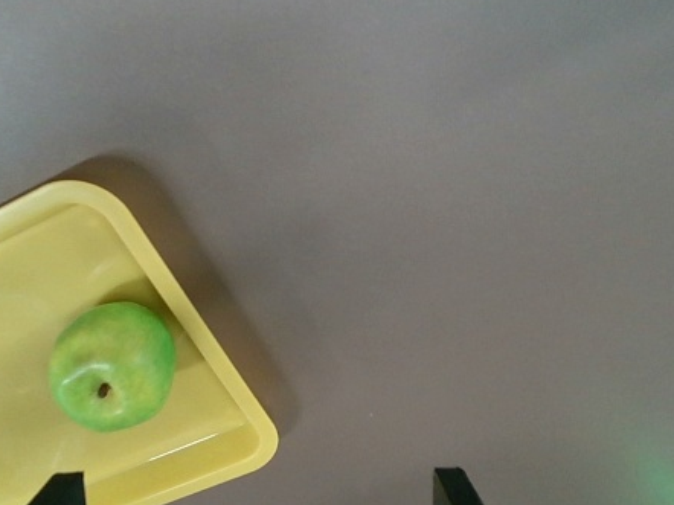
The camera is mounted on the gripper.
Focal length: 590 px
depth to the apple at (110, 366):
14.1 in
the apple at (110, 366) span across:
3.0 in
